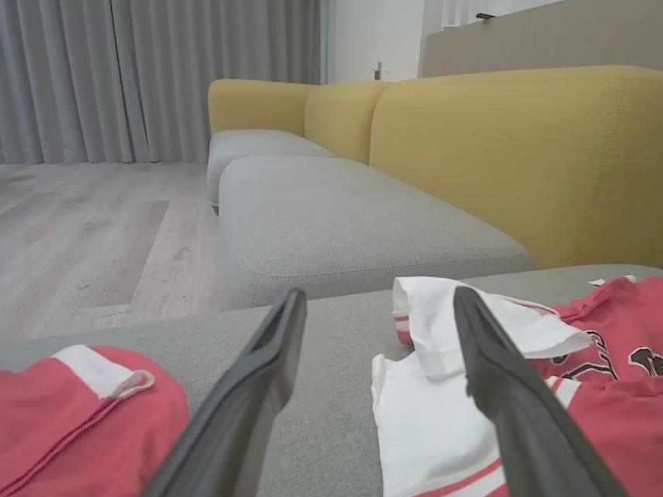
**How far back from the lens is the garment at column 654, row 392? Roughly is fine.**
Approx. 22 cm.

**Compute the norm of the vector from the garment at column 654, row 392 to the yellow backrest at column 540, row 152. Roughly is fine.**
Approx. 62 cm.

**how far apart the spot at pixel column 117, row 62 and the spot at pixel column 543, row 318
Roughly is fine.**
Approx. 362 cm.

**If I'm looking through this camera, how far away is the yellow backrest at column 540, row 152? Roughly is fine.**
Approx. 72 cm.

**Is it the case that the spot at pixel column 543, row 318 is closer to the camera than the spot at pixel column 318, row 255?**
Yes.

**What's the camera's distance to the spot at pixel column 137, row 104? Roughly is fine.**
Approx. 320 cm.

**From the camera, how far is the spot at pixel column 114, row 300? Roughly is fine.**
Approx. 115 cm.

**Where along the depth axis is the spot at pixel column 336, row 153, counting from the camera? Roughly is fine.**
Approx. 196 cm.

